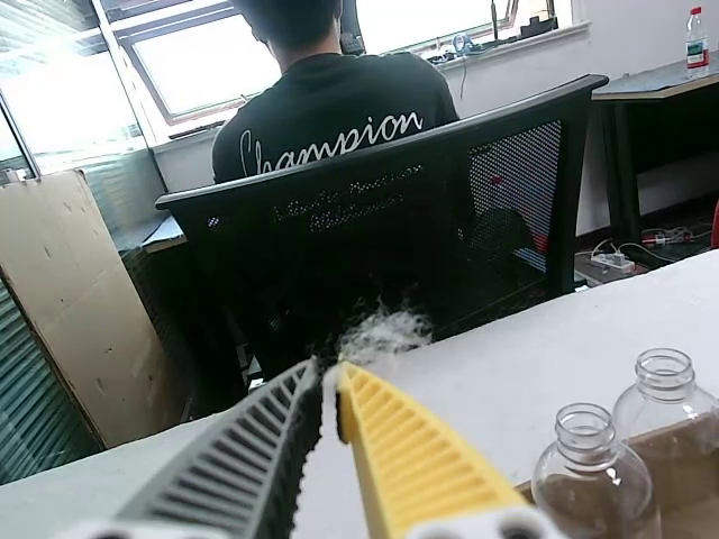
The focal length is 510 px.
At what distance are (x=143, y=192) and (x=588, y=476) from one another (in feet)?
5.96

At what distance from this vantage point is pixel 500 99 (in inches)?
82.83

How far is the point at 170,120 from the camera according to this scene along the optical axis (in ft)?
6.97

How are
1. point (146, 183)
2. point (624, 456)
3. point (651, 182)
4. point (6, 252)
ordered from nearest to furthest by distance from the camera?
point (624, 456)
point (6, 252)
point (146, 183)
point (651, 182)

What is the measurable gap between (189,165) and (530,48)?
1.46 m

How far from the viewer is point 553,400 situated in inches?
13.82

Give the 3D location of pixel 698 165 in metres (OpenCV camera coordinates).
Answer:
(1.506, -0.470, 2.262)

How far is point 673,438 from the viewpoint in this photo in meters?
0.19

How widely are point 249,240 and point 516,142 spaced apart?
0.30m

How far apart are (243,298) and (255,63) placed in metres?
1.77

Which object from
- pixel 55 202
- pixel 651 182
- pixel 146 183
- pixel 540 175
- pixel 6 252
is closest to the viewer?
pixel 540 175

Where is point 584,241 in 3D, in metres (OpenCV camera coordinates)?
(1.050, -0.135, 2.377)

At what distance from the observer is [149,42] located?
79.40 inches

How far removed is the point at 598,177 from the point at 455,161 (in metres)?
2.05

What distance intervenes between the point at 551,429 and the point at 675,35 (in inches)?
97.19

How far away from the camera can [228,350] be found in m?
2.00

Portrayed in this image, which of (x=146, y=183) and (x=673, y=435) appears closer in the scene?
(x=673, y=435)

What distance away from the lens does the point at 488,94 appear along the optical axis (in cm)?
208.8

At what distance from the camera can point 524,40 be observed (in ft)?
6.79

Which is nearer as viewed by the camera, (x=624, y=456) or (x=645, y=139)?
(x=624, y=456)

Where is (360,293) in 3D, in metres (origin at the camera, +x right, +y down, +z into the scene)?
(0.000, 0.027, 0.609)

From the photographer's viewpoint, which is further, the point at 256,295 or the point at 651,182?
the point at 651,182

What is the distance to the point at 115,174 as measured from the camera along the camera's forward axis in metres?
1.55
